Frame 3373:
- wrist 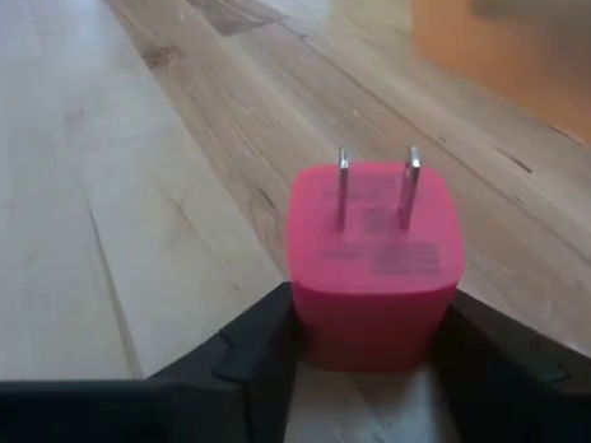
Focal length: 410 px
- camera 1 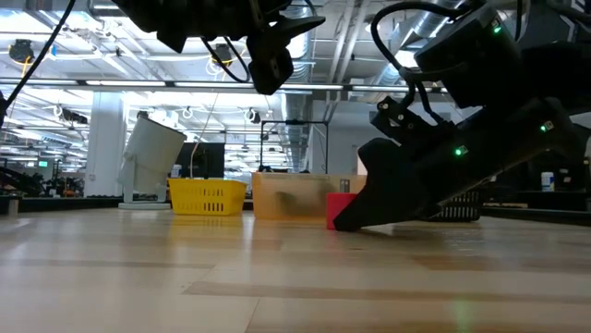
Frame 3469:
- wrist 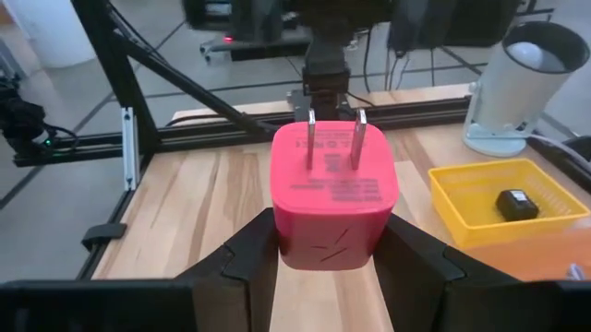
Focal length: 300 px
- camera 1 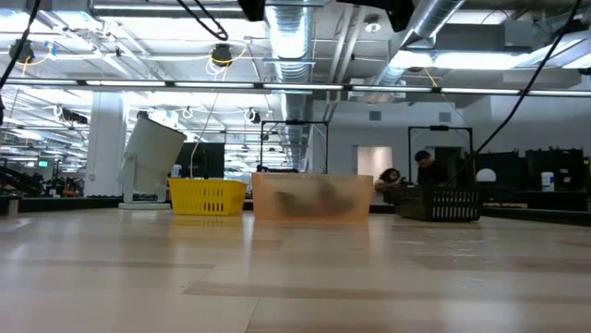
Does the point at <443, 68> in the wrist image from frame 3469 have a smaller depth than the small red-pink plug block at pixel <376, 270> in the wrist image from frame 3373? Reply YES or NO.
NO.
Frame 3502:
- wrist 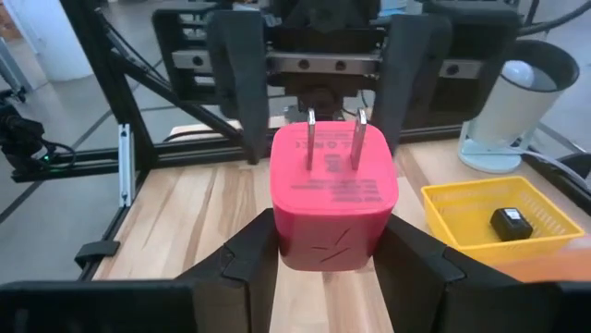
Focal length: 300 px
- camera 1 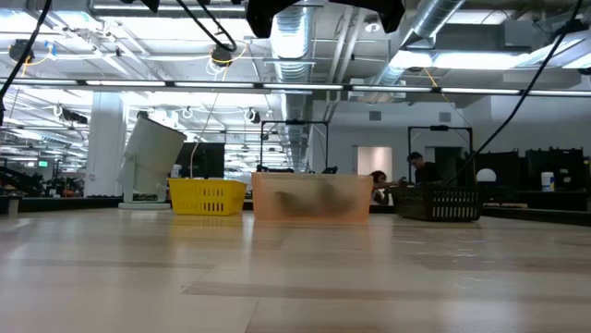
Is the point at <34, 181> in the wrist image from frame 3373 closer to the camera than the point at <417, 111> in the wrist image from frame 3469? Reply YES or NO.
YES.
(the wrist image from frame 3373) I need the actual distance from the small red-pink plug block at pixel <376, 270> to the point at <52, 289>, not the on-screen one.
0.103 m.
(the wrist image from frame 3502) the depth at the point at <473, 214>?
0.451 m.
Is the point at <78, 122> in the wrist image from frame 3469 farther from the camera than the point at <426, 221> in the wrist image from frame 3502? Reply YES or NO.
YES.
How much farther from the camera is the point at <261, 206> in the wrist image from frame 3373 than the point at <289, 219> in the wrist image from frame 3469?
0.065 m.
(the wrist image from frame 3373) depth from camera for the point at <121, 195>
0.153 m.
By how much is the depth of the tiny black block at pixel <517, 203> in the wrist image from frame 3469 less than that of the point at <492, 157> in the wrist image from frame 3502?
0.144 m.
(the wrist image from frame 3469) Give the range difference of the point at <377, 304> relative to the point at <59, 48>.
-3.121 m.
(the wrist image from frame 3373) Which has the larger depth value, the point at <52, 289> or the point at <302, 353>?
The point at <52, 289>.
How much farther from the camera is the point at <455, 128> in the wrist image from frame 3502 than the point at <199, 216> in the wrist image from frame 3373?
0.494 m.
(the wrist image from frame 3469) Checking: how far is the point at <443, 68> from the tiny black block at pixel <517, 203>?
2.828 m.
